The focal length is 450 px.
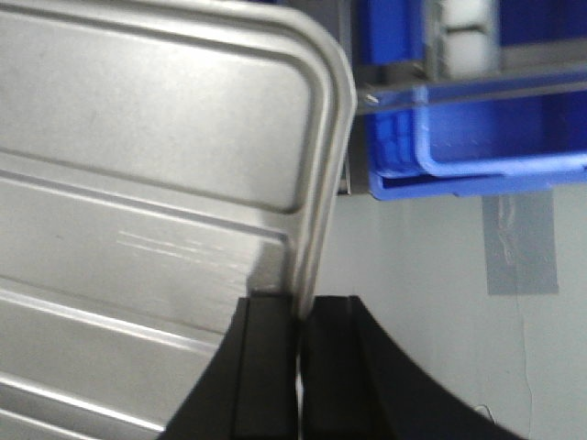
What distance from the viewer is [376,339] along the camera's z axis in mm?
90

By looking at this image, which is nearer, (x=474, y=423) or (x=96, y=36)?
(x=474, y=423)

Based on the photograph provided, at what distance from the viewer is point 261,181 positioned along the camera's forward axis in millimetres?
127

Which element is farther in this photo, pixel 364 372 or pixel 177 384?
pixel 177 384

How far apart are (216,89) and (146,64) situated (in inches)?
0.86

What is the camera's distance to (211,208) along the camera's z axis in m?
0.131

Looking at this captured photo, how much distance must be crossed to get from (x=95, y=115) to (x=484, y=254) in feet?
3.012

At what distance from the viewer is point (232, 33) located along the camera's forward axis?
0.120 m

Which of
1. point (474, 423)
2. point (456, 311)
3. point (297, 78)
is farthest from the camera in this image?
point (456, 311)

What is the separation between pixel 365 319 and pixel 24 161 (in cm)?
11.3

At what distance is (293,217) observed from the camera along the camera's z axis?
0.127 m

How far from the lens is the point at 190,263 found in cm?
13.7

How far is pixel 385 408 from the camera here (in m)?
0.068

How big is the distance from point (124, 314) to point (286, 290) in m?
0.057

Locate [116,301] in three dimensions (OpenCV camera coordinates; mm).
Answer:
(-57, 31, 147)

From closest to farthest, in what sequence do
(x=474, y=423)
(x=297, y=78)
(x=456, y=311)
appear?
(x=474, y=423) → (x=297, y=78) → (x=456, y=311)

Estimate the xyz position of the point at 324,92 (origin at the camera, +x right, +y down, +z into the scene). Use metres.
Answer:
(0.008, -0.029, 0.119)

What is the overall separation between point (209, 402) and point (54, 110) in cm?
10.4

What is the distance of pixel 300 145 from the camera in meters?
0.124

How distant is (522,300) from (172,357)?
0.935 meters

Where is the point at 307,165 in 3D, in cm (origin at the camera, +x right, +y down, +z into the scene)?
(0.4, -1.1, 12.5)

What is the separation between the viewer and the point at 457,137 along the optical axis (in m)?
0.804

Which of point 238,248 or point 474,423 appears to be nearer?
point 474,423
